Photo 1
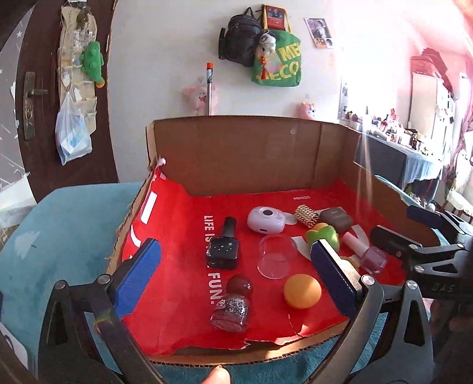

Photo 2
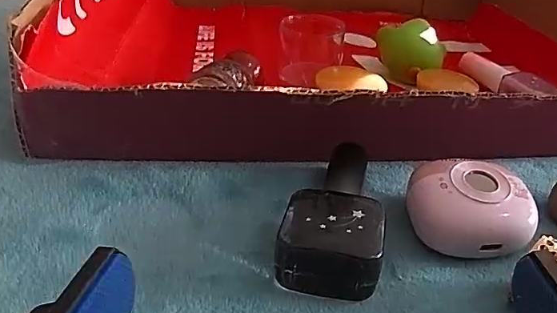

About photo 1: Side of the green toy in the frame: right.
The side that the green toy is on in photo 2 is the right.
